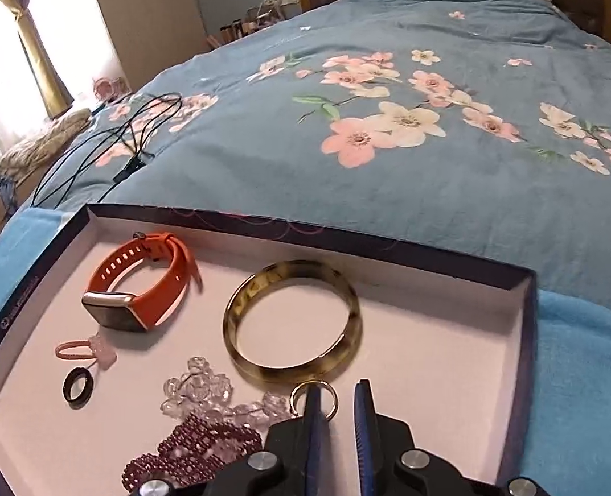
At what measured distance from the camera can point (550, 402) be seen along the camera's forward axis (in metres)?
0.100

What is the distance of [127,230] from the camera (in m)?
0.227

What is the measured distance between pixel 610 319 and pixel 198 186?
0.405 meters

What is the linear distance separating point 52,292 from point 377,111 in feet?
1.270

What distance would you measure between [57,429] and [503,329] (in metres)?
0.232

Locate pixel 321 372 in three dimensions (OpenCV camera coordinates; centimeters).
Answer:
(0.6, 4.9, 13.3)

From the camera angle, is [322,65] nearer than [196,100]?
Yes

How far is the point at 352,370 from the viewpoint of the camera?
0.133 meters

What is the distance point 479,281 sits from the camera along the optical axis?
0.128m

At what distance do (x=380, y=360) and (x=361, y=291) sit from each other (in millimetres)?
36

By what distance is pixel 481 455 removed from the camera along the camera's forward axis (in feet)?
0.316

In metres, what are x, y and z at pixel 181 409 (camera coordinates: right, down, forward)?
(-0.055, 0.068, 0.134)

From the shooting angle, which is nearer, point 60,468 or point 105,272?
point 60,468

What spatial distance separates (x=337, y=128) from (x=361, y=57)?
303 millimetres

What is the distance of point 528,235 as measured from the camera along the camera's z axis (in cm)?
25.7

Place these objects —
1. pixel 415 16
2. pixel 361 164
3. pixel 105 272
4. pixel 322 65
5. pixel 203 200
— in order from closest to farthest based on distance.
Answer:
pixel 105 272 < pixel 361 164 < pixel 203 200 < pixel 322 65 < pixel 415 16

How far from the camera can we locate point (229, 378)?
0.141 meters

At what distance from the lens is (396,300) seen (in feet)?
0.492

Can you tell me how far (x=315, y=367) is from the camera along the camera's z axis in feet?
0.431

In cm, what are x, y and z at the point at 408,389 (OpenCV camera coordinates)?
(3.9, 5.4, 12.2)

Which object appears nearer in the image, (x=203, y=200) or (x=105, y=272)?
(x=105, y=272)

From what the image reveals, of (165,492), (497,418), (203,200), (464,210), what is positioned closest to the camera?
(165,492)

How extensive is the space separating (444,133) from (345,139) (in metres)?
0.114
